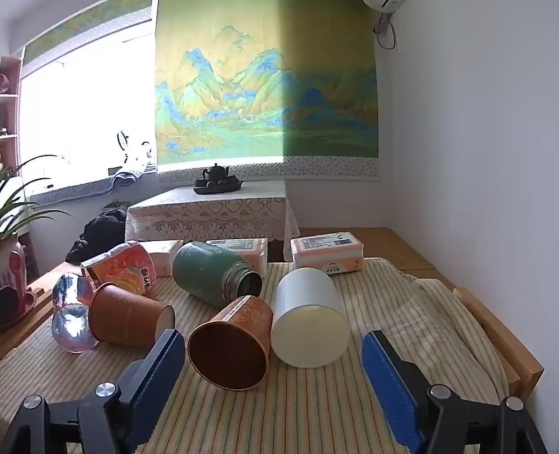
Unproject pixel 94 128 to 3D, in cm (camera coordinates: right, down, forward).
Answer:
(-188.2, -107.8, 231.1)

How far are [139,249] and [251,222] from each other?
2.563 feet

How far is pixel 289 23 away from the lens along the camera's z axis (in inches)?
59.55

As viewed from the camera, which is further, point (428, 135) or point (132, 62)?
point (132, 62)

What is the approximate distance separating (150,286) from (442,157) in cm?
127.9

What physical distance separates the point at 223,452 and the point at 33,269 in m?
2.93

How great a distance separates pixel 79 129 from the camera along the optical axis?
2297 mm

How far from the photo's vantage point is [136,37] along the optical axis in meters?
2.09

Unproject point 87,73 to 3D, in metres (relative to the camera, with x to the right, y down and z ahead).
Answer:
(-2.001, -1.719, 2.137)

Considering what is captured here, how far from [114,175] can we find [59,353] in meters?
1.88

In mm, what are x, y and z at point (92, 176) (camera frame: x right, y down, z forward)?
(-1517, -455, 1905)

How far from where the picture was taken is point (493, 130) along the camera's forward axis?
743mm

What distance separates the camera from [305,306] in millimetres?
237

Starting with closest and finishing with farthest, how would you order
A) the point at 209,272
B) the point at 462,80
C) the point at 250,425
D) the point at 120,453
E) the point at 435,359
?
the point at 120,453 < the point at 250,425 < the point at 435,359 < the point at 209,272 < the point at 462,80

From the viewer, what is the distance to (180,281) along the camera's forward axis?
1.235 ft

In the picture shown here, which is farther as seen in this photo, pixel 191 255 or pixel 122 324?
pixel 191 255

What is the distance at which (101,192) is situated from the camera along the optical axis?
5.928ft

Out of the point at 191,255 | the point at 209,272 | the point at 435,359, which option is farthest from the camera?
the point at 191,255

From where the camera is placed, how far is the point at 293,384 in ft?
0.76

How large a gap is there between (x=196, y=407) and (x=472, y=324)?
0.35m

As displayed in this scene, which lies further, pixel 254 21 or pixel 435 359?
pixel 254 21

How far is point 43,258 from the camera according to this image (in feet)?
6.49

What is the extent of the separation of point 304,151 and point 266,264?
1403 mm
